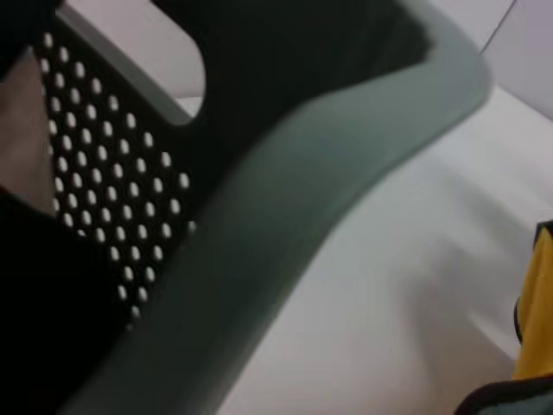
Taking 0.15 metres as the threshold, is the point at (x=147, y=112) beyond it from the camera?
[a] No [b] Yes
[b]
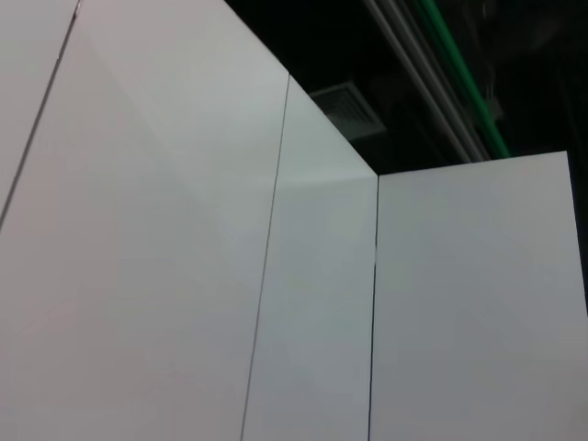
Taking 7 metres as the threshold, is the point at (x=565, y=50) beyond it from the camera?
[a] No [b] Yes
[a]
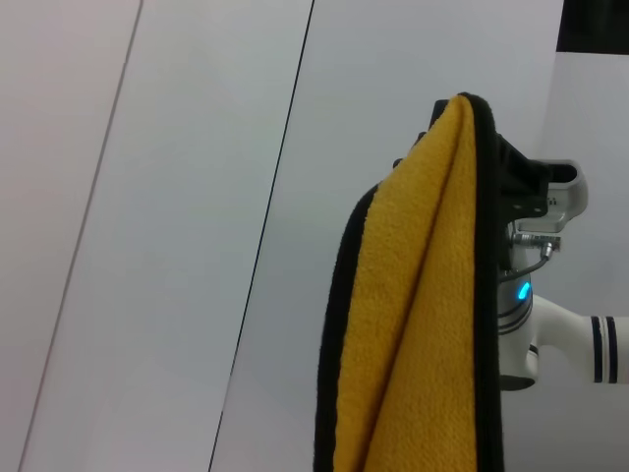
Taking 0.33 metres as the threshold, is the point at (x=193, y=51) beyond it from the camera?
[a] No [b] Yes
[b]
